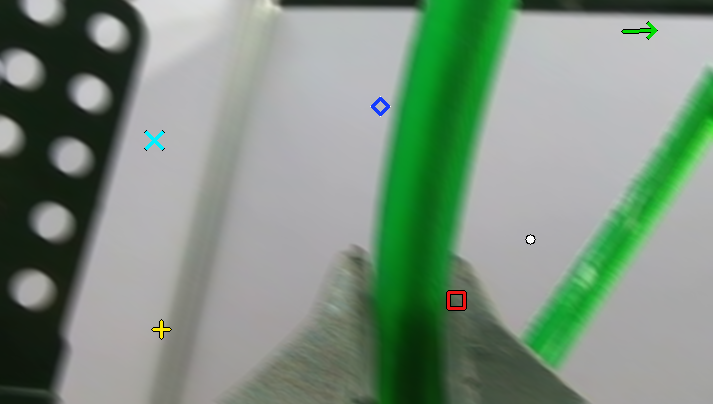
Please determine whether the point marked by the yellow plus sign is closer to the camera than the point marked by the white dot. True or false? False.
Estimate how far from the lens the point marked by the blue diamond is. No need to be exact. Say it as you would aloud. One hundred two centimetres.
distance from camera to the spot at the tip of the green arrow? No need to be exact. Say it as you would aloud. Eighty-seven centimetres.
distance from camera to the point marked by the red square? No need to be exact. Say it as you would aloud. Twelve centimetres.
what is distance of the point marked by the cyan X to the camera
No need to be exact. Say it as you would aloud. Ninety-nine centimetres.
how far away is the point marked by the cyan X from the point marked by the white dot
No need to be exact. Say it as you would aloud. Forty-nine centimetres.
